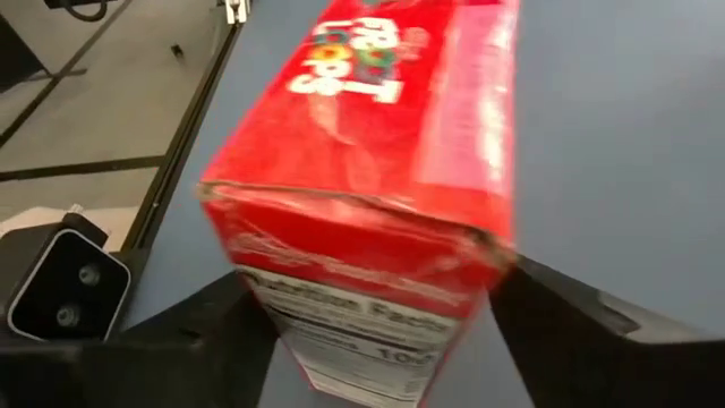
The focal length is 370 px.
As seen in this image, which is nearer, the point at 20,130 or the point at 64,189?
the point at 64,189

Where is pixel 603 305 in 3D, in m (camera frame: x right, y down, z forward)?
(0.046, 0.019, 0.069)

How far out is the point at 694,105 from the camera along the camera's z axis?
0.758 feet

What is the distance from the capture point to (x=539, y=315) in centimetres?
8.0

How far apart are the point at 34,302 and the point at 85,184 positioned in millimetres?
1701

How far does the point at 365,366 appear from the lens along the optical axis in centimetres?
9.7

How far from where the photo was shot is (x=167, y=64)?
207.7 cm

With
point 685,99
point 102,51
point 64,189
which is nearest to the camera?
point 685,99

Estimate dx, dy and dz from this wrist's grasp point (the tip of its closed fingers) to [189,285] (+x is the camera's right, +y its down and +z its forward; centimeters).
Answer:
(-9.8, 2.4, 8.1)

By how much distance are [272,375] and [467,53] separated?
0.145m

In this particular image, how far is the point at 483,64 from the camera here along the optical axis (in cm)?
6.9

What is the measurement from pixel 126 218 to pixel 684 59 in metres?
0.393

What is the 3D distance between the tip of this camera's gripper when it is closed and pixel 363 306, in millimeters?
42

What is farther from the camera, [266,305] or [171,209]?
[171,209]

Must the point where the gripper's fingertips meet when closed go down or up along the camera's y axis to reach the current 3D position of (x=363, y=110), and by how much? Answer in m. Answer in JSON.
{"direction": "up", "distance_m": 0.034}

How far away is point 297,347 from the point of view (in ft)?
0.327

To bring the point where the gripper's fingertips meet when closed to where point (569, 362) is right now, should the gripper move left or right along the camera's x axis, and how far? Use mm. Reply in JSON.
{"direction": "right", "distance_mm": 30}

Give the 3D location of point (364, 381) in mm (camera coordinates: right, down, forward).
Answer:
(1, 53, 109)

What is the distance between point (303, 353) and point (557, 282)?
68mm

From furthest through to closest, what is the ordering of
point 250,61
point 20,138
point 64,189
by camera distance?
point 20,138
point 64,189
point 250,61

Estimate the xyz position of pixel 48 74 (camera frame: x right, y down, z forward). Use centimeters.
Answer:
(-182.2, -75.0, 213.6)

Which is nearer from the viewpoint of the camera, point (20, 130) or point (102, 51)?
point (20, 130)

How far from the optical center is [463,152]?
56mm

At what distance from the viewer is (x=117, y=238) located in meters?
0.206

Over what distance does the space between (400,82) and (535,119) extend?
206mm

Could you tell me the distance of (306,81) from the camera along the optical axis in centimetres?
6.8

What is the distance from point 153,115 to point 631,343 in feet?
6.708
